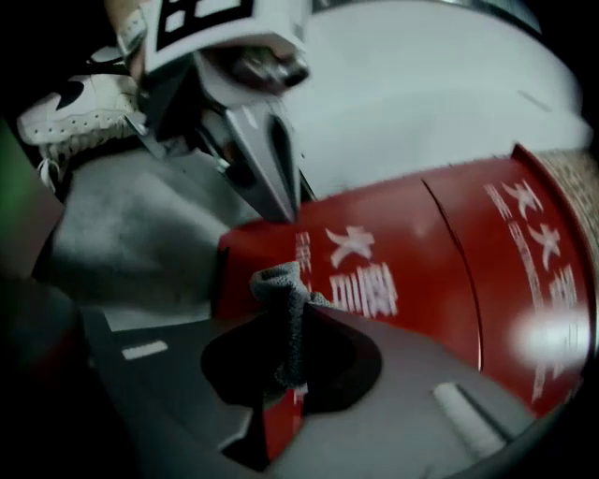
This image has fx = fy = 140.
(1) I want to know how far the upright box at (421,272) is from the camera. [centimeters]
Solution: I'd say 9.8 centimeters.
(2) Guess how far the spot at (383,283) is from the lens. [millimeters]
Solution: Around 111 millimeters.
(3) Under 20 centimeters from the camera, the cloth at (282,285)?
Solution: Yes
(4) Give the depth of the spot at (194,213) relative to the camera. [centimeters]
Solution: Roughly 22.8 centimeters from the viewpoint.
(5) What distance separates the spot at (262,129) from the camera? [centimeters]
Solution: Maybe 7.5 centimeters.
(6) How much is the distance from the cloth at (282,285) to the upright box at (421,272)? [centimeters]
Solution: It's about 11.9 centimeters.
